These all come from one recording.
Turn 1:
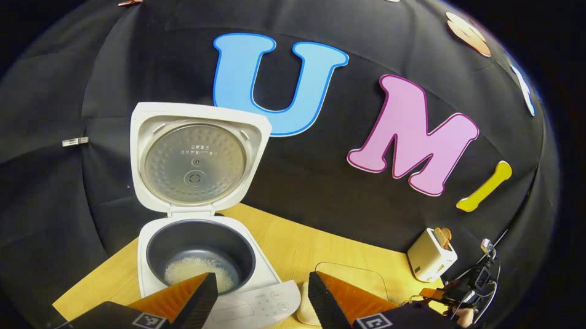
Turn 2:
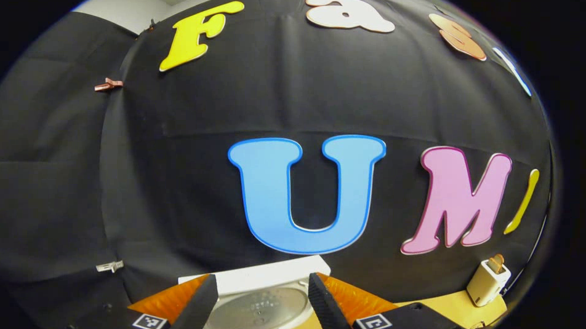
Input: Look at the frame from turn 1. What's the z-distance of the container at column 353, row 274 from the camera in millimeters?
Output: Approximately 458 millimeters.
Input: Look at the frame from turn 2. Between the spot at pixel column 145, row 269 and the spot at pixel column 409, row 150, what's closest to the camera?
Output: The nearer one is the spot at pixel column 409, row 150.
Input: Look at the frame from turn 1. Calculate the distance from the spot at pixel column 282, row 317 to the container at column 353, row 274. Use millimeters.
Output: It comes to 357 millimeters.
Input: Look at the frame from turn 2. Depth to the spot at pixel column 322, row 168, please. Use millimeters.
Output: 390 millimeters.
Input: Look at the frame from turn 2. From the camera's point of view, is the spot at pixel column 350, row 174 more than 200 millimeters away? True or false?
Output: True
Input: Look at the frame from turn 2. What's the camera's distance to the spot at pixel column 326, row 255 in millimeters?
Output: Roughly 423 millimeters from the viewpoint.
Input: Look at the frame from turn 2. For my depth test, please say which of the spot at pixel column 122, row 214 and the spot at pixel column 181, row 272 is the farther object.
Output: The spot at pixel column 181, row 272, it's more distant.
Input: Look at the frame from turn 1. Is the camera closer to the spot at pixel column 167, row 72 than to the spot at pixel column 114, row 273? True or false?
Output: False
